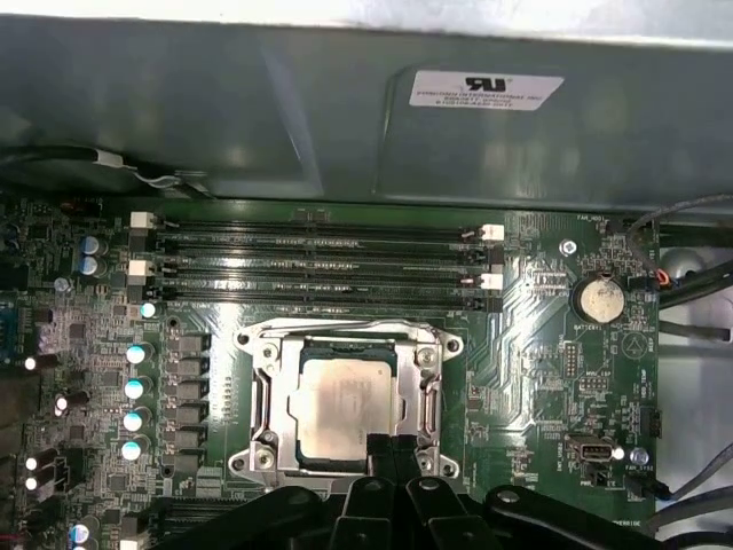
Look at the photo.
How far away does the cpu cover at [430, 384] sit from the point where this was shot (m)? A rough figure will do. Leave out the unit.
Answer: 0.20
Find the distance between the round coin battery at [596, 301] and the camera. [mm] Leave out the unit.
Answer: 202
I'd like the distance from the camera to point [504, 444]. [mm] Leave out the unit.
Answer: 205
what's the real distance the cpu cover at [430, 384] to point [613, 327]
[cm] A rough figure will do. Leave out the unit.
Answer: 9
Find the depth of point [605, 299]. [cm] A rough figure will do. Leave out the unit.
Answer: 20
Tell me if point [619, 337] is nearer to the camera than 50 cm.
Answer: Yes
